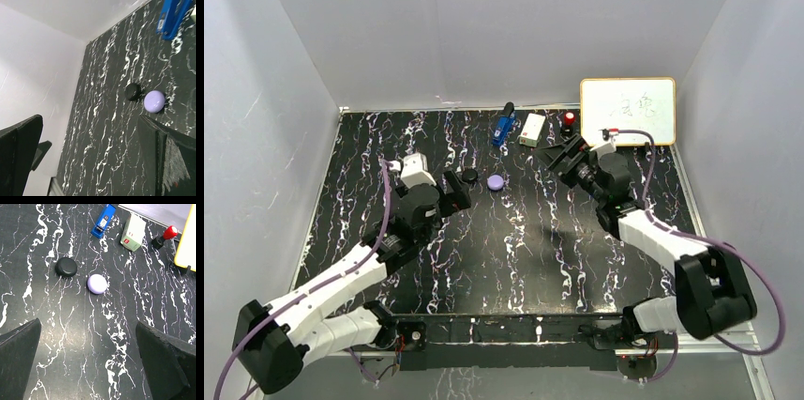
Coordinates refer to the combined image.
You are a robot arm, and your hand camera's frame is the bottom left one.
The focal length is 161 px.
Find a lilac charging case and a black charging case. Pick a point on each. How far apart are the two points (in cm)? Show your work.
Lilac charging case: pixel (96, 283), depth ≈ 37.7 cm
Black charging case: pixel (66, 267), depth ≈ 35.7 cm
Difference in the image plane ≈ 7.8 cm
Depth difference = 37.7 - 35.7 = 2.0 cm
Total distance = √(difference in the image plane² + depth difference²) = √(7.8² + 2.0²) = 8.1 cm
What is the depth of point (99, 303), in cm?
38.8
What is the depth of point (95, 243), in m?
0.441
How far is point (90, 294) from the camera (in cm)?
38.5
